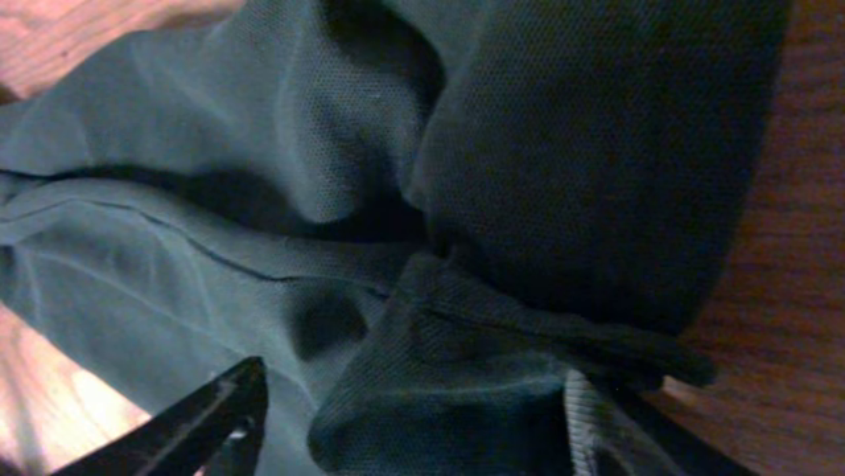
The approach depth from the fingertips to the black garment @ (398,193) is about 0.032 m.
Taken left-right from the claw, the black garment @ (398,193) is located 0.005 m to the left.
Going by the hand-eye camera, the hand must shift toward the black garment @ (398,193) up.
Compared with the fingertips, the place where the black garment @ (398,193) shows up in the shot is higher.
